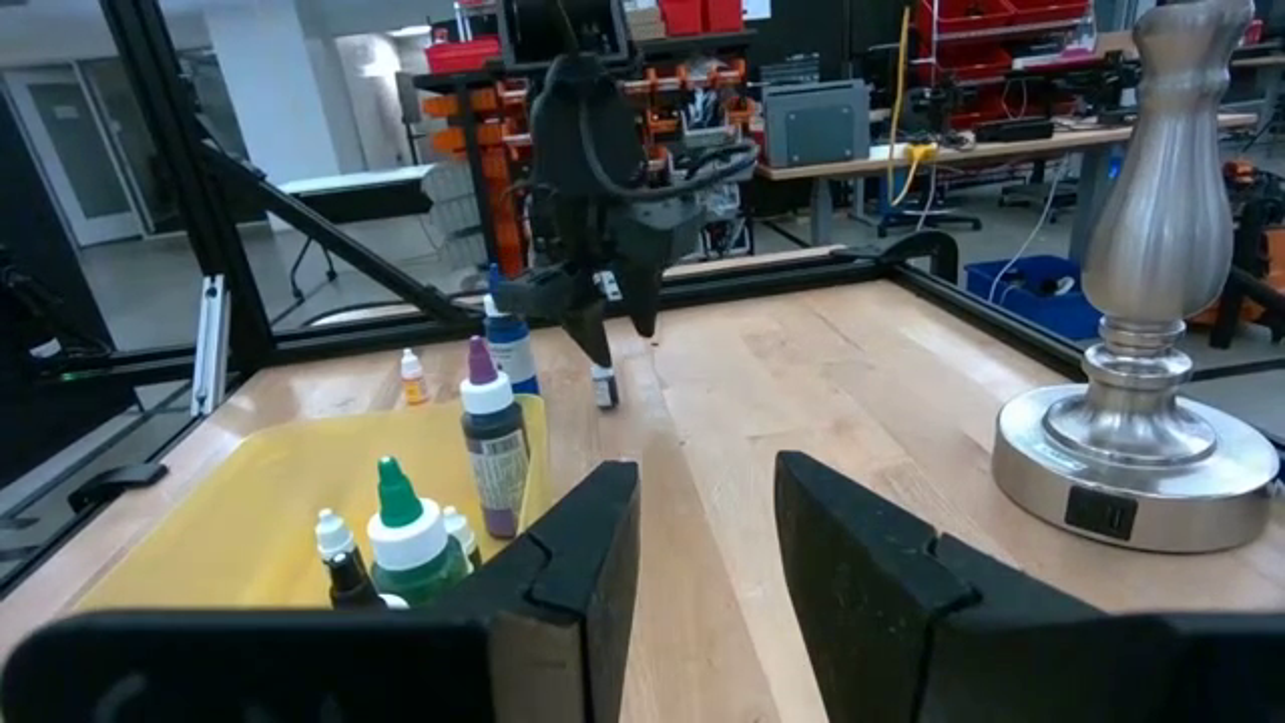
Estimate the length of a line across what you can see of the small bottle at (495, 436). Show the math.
Real span ~ 3.3 cm
Opposite edges: (466, 442), (525, 431)
Apparent span = sqrt((525 - 466)**2 + (442 - 431)**2) = 60 px
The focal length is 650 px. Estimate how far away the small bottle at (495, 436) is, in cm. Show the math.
Distance from the camera = focal length * real span / apparent span = 650 * 3.3 / 60 = 35.8 cm
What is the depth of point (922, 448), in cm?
42.5
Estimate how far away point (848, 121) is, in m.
2.258
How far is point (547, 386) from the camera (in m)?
0.583
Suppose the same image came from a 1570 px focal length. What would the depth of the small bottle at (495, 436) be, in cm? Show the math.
Distance from the camera = focal length * real span / apparent span = 1570 * 3.3 / 60 = 86.3 cm
